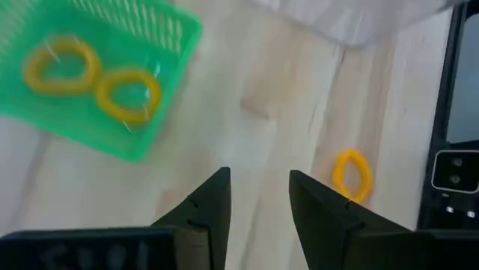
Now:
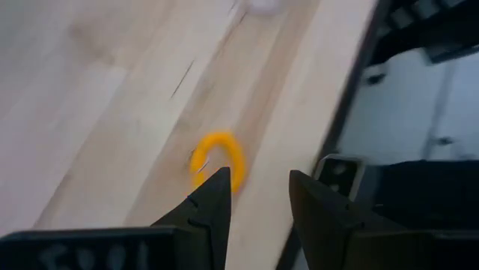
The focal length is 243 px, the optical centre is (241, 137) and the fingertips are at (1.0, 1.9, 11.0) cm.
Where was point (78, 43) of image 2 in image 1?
[247, 109]
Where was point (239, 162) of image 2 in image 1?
[368, 171]
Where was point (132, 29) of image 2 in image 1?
[275, 90]
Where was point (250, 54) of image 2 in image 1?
[355, 82]
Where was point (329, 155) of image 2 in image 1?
[442, 151]
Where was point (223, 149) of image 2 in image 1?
[353, 163]
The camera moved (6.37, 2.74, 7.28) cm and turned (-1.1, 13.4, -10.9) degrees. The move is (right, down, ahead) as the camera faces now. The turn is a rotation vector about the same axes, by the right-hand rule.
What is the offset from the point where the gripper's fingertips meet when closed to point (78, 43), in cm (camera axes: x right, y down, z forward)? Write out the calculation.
In image 1: (247, 109)
Lens distortion: small
With the camera's turn undone = (247, 109) rotated by (1.1, -13.4, 10.9) degrees = (196, 100)
Disparity in x = 196 − 78 = 118 px
Pixels from centre = 196 − 241 = -45 px
Depth = (focal length × move right − pixels from centre × move ahead) / disparity = (243 × 6.37 − (-45) × 7.28) / 118 = (1547.91 − (-327.6)) / 118 = 1875.51 / 118 = 15.9 cm
Right of the camera = (x − centre x) × depth / focal length = (78 − 241) × 15.9 / 243 = -10.7 cm
Down from the camera = (y − centre y) × depth / focal length = (43 − 137) × 15.9 / 243 = -6.2 cm
Offset = (right, down, depth) − fingertips = (-10.7, -6.2, 15.9) − (1.0, 1.9, 11.0) = (-11.7, -8.1, 4.9) cm
Between the fingers? no
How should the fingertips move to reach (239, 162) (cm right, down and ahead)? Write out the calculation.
In image 1: (368, 171)
Lens distortion: small
With the camera's turn undone = (368, 171) rotated by (1.1, -13.4, 10.9) degrees = (295, 180)
Disparity in x = 295 − 239 = 56 px
Pixels from centre = 295 − 241 = 54 px
Depth = (focal length × move right − pixels from centre × move ahead) / disparity = (243 × 6.37 − 54 × 7.28) / 56 = (1547.91 − 393.12) / 56 = 1154.79 / 56 = 20.6 cm
Right of the camera = (x − centre x) × depth / focal length = (239 − 241) × 20.6 / 243 = -0.2 cm
Down from the camera = (y − centre y) × depth / focal length = (162 − 137) × 20.6 / 243 = 2.1 cm
Offset = (right, down, depth) − fingertips = (-0.2, 2.1, 20.6) − (1.0, 1.9, 11.0) = (-1.2, 0.2, 9.6) cm
Between the fingers? no
